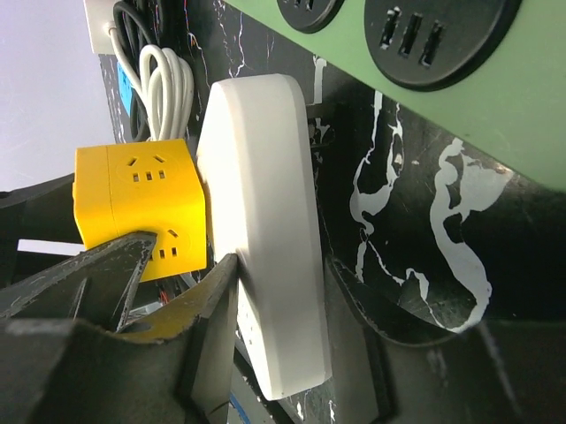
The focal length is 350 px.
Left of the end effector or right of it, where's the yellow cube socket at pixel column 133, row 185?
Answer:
left
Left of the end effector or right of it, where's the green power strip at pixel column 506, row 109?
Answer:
right
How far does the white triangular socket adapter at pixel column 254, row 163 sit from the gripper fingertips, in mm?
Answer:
about 49mm
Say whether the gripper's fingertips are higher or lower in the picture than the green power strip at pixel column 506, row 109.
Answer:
lower
